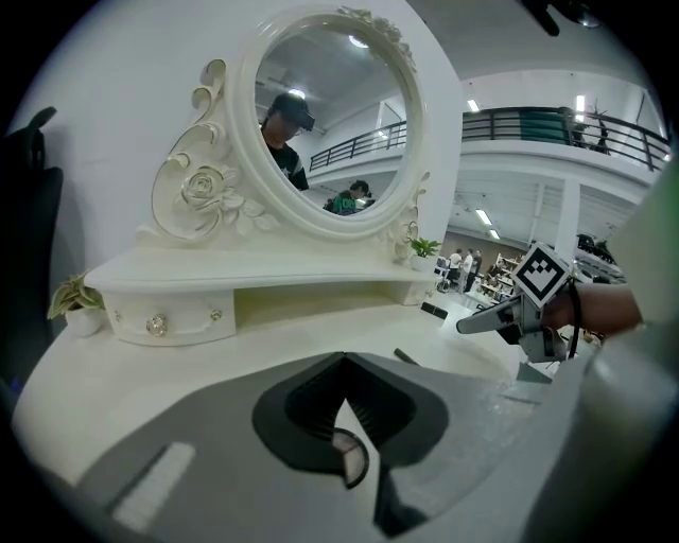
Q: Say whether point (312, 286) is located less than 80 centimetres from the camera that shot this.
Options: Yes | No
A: Yes
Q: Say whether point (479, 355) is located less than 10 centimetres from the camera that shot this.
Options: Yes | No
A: No
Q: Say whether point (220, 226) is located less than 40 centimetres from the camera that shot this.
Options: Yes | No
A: Yes
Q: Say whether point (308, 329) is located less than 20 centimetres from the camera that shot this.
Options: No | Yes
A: No
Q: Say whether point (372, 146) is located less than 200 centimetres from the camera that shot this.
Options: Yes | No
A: No
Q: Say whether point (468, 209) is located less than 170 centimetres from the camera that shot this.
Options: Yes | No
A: No
